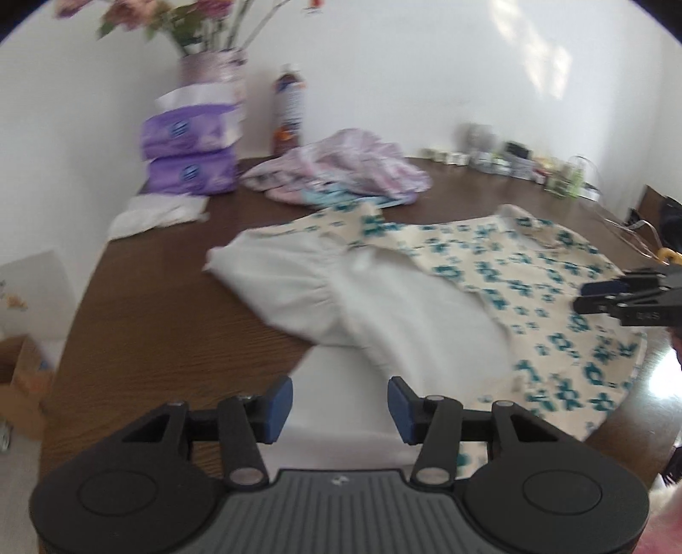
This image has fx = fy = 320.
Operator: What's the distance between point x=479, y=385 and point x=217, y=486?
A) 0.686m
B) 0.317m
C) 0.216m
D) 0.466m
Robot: C
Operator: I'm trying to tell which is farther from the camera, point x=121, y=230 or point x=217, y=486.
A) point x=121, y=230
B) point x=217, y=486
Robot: A
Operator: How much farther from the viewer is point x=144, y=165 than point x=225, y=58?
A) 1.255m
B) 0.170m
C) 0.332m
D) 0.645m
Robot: B
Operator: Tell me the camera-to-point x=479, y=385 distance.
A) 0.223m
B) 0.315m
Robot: A
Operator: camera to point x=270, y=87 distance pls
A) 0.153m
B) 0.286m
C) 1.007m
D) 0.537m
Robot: D
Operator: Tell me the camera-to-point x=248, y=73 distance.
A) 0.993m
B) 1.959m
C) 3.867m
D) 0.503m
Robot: D
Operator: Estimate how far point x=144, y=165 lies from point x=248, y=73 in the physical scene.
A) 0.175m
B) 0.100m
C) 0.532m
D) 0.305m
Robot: D
